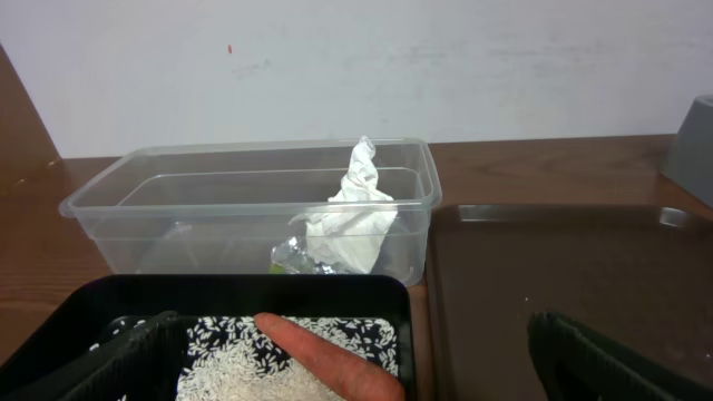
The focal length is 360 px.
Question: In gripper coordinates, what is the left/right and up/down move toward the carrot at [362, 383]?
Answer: Right by 0.3 cm and down by 13.2 cm

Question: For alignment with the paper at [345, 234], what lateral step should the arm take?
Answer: Left by 1.1 cm

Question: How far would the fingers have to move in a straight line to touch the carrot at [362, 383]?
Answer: About 15.5 cm

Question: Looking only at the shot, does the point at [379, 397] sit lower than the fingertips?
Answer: Yes

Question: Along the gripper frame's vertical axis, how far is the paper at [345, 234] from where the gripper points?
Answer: Down by 8.4 cm

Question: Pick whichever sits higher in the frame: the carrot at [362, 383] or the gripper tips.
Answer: The gripper tips

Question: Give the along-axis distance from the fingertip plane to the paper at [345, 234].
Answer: About 18.5 cm

